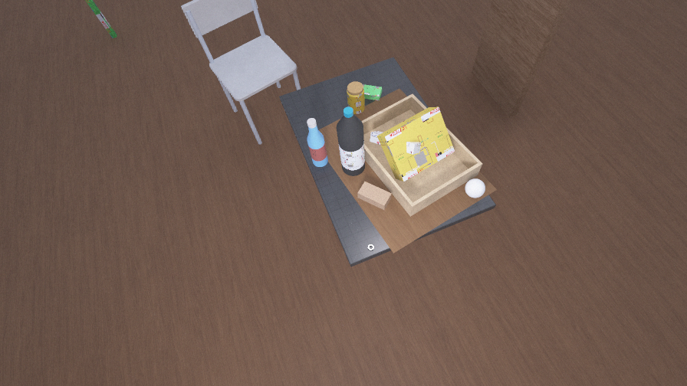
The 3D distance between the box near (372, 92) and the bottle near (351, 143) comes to 0.4 m.
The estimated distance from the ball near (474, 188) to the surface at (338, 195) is 0.5 m.
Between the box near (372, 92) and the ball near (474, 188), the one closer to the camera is the ball.
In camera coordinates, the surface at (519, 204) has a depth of 2.3 m.
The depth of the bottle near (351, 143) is 1.2 m.
